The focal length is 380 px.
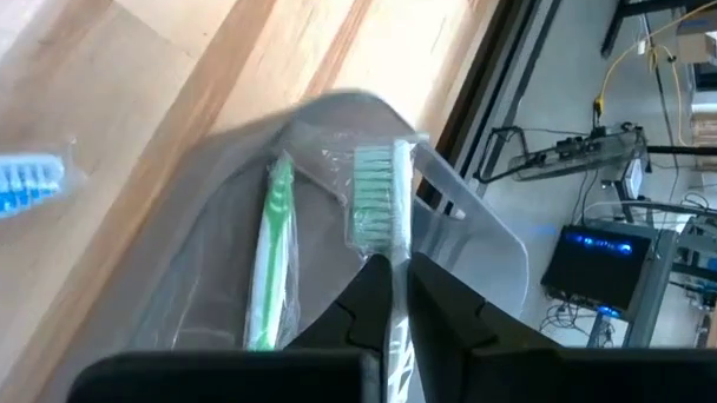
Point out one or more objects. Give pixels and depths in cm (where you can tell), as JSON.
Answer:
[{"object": "green handle", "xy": [271, 266], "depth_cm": 16.6}, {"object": "grey bin", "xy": [477, 242]}]

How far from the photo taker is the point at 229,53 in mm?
150

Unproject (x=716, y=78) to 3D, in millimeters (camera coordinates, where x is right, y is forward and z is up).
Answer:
(3863, 3995, 1331)

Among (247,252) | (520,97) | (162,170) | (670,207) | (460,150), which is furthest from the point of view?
(670,207)

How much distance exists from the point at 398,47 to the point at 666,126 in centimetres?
470.1

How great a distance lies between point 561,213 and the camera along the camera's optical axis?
251.6 cm

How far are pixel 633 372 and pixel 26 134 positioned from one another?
15.1cm

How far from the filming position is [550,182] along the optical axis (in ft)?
7.641

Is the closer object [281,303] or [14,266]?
[14,266]

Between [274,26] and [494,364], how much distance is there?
0.510 ft

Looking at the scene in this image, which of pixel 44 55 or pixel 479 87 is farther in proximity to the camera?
pixel 479 87

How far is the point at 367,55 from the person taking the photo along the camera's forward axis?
195 millimetres

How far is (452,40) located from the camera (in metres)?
0.238

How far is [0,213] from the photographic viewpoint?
103 mm

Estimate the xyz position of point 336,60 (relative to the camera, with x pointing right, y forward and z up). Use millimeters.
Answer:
(-10, 183, 68)

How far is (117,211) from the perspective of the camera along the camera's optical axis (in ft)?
0.431

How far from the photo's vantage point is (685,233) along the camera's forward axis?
2.621m

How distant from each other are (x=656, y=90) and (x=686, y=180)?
2.862ft
